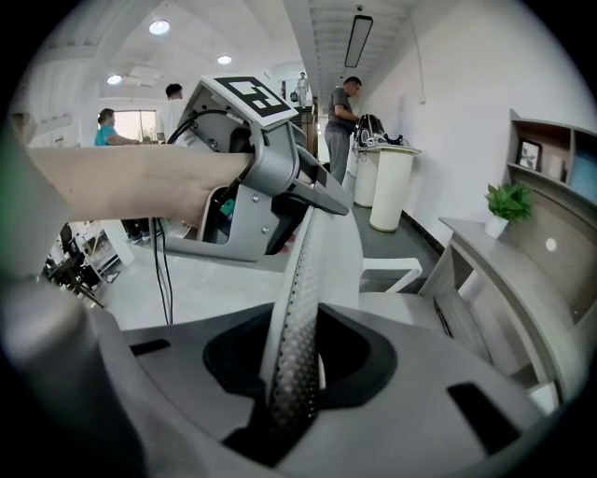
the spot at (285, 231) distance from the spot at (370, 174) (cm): 170.7
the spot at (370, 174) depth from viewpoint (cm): 148.1
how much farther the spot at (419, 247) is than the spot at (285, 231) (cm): 82.2
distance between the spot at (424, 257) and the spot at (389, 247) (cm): 29.2
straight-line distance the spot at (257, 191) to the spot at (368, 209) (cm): 182.9
